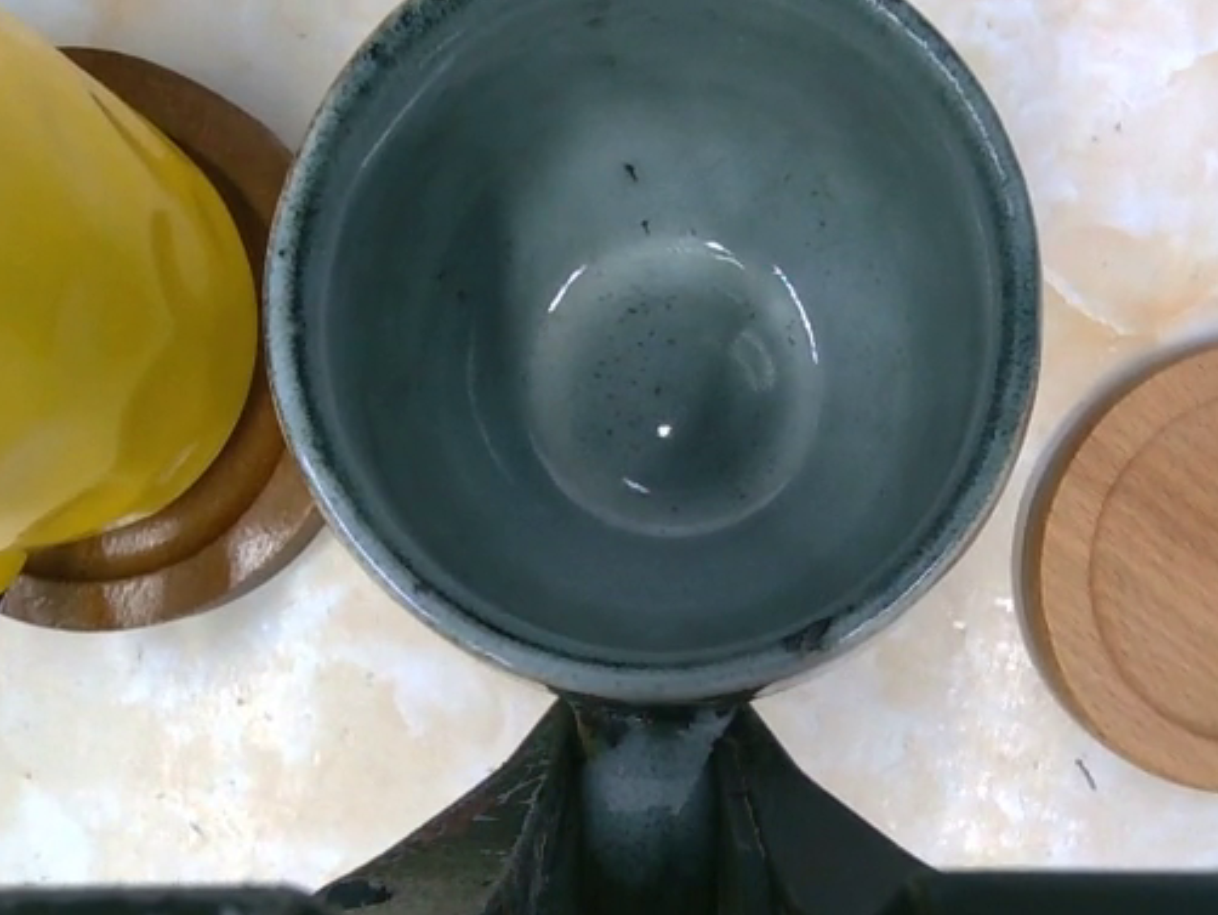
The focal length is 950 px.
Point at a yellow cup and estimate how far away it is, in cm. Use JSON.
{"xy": [83, 307], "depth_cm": 12.4}
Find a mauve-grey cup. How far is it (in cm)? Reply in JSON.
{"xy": [653, 282], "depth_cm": 12.1}
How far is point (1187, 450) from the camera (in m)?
0.181
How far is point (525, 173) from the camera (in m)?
0.111
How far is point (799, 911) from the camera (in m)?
0.068
